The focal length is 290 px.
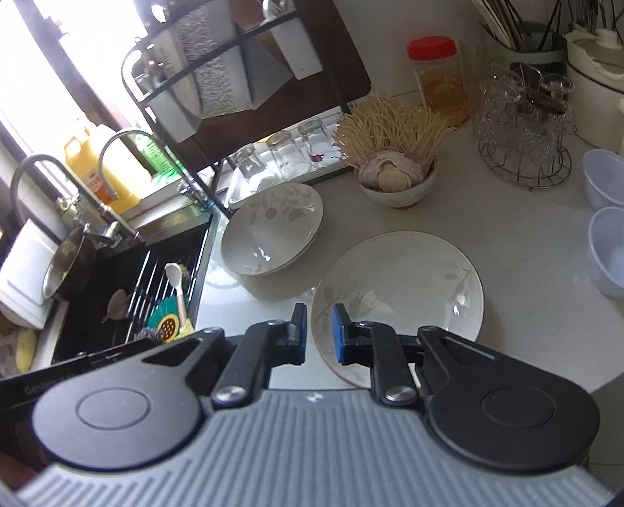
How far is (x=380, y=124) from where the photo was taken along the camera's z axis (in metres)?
0.36

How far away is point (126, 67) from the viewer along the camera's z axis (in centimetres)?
31.6

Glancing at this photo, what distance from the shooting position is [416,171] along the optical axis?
1.054 feet

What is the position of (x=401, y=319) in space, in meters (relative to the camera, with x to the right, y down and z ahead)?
(0.092, 0.084, 0.299)

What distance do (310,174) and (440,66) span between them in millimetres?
307

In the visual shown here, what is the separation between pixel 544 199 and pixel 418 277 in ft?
0.75

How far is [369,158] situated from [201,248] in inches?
14.50

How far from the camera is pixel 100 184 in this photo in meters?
0.63

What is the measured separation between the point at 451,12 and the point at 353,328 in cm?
58.5

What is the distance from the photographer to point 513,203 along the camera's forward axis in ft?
1.09

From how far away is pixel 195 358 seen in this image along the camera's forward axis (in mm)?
68

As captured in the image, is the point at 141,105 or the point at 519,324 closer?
the point at 519,324

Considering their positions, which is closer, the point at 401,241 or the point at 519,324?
the point at 519,324

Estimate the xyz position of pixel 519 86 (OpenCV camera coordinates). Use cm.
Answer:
(28.2, -21.6, 28.5)

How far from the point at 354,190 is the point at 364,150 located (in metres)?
0.10

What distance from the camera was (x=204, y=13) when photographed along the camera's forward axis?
10.81 inches

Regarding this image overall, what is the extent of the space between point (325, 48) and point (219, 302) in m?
0.45

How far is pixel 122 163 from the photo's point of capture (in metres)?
0.67

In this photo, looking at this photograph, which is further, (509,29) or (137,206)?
(137,206)

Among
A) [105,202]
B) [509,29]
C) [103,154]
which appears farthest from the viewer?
[105,202]

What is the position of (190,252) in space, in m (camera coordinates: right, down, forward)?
(-0.302, 0.025, 0.649)

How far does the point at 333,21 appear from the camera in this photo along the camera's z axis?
37.8cm

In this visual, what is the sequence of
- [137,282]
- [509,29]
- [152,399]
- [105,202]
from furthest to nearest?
[105,202] → [137,282] → [509,29] → [152,399]
